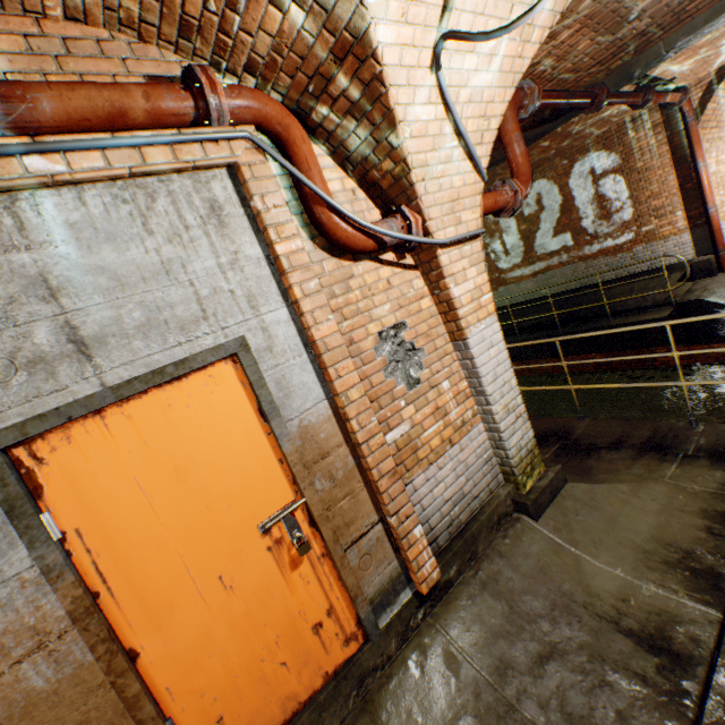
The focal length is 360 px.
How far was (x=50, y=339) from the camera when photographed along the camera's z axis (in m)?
1.68

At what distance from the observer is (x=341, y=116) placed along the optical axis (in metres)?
2.44

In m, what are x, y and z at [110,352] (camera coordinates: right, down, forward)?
(-1.25, -0.05, 1.80)

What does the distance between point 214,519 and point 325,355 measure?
1.15 m

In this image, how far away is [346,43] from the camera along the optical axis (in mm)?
2018

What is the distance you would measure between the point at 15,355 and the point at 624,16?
6.51 metres

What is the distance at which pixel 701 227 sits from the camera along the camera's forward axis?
865 centimetres

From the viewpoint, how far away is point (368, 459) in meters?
2.49

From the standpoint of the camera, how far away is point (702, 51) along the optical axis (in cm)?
685

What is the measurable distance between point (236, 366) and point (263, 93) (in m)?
1.73

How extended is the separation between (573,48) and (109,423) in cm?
629

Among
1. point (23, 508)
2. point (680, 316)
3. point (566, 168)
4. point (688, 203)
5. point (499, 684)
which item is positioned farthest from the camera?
point (566, 168)

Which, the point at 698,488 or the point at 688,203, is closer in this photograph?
the point at 698,488

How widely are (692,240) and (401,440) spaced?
10.4 m

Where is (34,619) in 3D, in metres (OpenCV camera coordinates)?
(-1.42, 1.11, 1.57)

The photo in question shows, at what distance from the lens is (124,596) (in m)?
1.76

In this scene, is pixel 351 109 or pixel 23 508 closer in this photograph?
pixel 23 508

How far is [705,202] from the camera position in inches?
323

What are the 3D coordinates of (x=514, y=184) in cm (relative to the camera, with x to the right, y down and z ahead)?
(153, -179, 363)

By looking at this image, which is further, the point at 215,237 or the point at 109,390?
the point at 215,237

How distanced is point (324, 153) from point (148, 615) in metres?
3.07

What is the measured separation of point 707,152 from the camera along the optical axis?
802cm

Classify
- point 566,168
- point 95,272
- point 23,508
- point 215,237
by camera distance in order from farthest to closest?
1. point 566,168
2. point 215,237
3. point 95,272
4. point 23,508
